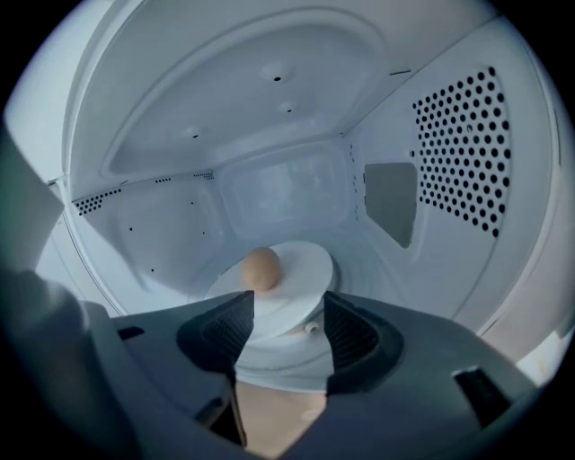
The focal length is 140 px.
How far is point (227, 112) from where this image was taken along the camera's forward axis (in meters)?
0.12

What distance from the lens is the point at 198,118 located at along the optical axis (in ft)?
0.34
